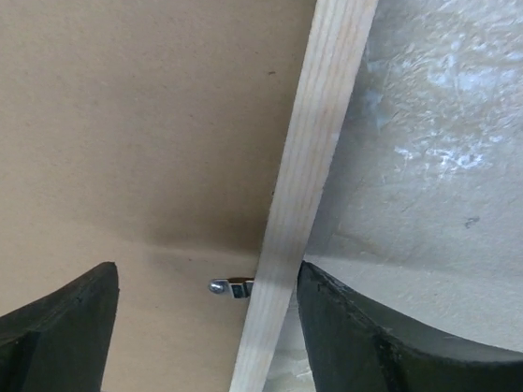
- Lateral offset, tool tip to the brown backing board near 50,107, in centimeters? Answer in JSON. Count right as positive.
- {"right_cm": -5.9}
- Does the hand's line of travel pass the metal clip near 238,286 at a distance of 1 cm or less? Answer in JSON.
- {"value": false}
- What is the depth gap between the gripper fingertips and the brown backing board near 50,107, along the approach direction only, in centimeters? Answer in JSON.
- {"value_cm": 4.9}
